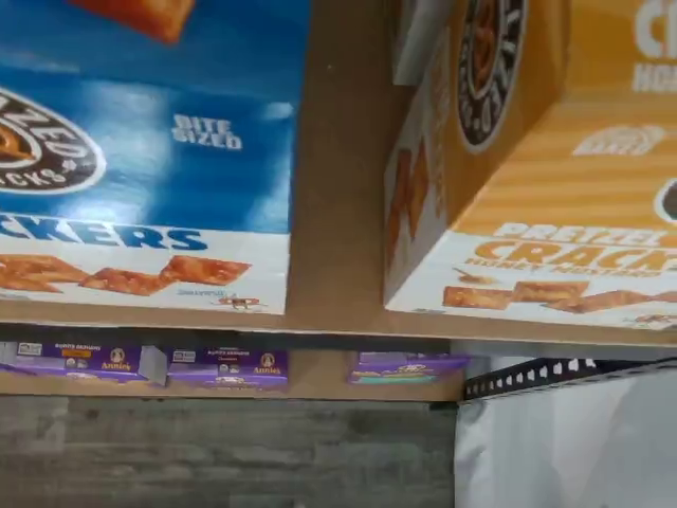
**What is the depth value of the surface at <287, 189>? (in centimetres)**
Somewhere near 15.1 cm.

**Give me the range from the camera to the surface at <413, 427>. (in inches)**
I'd estimate 40.2 in.

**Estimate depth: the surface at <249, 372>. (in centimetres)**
75.0 cm.

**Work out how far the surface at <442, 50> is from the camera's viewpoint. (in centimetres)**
Roughly 20.7 cm from the viewpoint.

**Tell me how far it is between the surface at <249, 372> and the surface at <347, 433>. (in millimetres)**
Straight line: 316 mm.

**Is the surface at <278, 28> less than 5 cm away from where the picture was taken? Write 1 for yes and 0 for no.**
0

